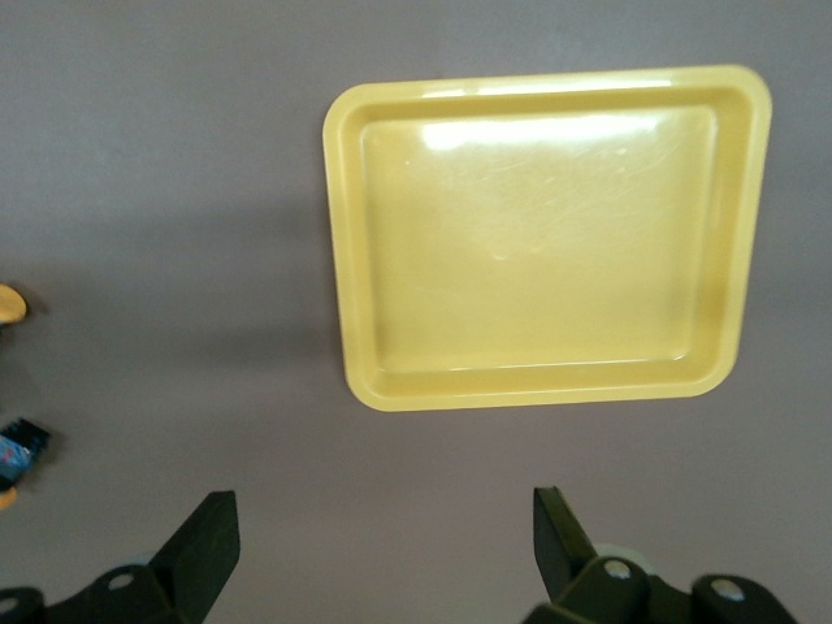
Operator: How far away is the shallow yellow plastic tray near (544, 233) from the hand's fingertips?
Robot: 30.8 centimeters
